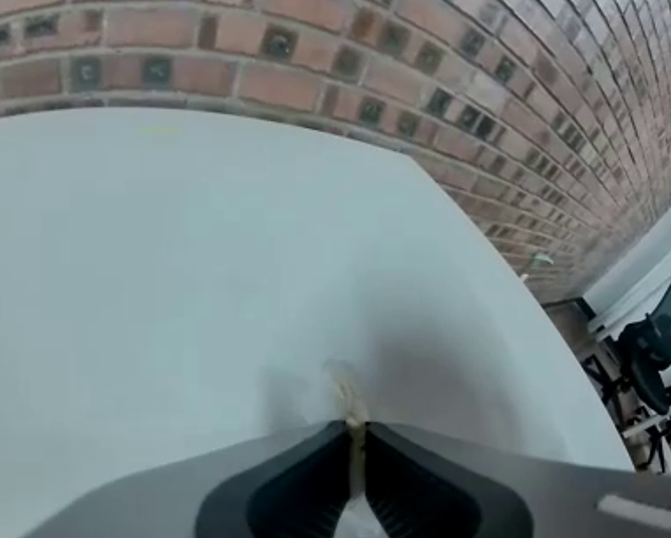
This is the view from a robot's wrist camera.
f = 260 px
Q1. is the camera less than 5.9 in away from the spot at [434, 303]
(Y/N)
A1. N

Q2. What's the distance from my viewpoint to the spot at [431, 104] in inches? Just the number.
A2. 16.6

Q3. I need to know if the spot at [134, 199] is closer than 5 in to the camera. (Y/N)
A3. N

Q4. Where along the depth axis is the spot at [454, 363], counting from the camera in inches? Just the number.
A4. 6.1

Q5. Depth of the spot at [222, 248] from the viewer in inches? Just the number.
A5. 6.5

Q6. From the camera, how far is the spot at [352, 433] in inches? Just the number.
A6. 3.7

